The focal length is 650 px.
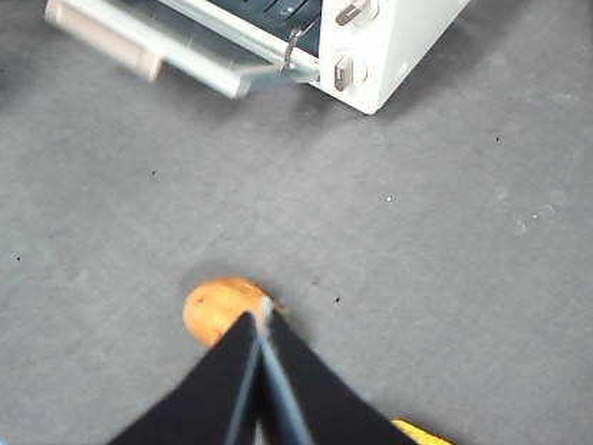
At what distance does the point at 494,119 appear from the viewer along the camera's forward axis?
0.664 m

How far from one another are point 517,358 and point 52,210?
425mm

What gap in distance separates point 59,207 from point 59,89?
0.144 m

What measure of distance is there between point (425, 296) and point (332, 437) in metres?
0.495

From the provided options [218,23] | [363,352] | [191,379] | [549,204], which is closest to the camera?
[191,379]

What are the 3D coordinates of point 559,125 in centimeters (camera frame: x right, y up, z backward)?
(26.3, 9.8, -66.4)

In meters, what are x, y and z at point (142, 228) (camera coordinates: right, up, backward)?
(-0.140, -0.006, -0.583)

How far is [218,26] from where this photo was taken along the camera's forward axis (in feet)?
2.184

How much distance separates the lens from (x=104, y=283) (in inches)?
21.88

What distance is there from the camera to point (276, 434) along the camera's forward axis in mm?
102

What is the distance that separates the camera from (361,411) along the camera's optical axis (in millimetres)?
91

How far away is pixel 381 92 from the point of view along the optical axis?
60.6 cm

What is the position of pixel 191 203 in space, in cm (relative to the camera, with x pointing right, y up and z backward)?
(-9.8, 1.8, -60.0)

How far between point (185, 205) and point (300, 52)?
0.613 ft

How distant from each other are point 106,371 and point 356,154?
306mm

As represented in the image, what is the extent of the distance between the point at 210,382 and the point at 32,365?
1.559 feet

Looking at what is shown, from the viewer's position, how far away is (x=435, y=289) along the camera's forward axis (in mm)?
569

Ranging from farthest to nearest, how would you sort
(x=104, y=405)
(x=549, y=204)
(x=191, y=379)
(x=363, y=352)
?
(x=549, y=204), (x=363, y=352), (x=104, y=405), (x=191, y=379)

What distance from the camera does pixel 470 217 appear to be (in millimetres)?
607

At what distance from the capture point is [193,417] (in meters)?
0.087

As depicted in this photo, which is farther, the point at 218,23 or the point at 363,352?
the point at 218,23

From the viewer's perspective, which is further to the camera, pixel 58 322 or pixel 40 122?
pixel 40 122

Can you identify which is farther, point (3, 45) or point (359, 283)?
point (3, 45)
